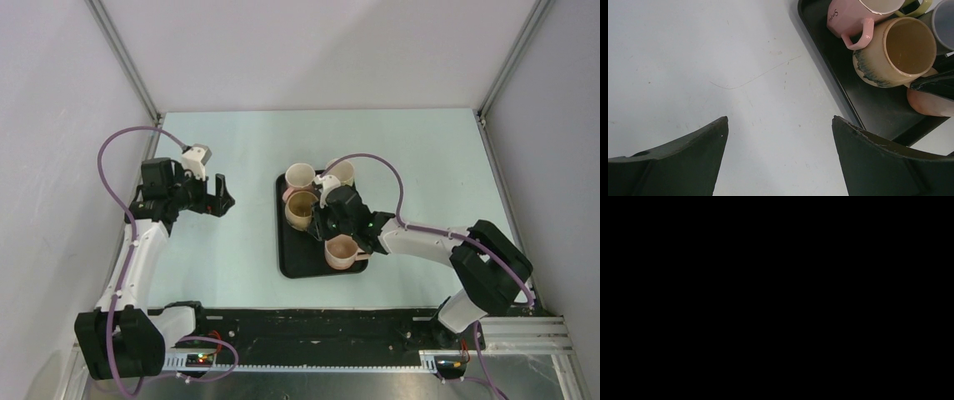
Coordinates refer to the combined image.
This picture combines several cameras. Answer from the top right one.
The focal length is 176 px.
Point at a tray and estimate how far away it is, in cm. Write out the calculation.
Location: (836, 57)
Edge pixels: (800, 18), (920, 139)
Size in pixels = √((920 - 800)² + (139 - 18)²) = 170 px
Physical size ≈ 31.8 cm
Depth = focal length × physical size / size in pixels = 176 × 31.8 / 170 = 32.9 cm
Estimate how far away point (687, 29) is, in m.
0.29
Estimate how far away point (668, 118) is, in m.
0.28
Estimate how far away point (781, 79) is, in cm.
31.6
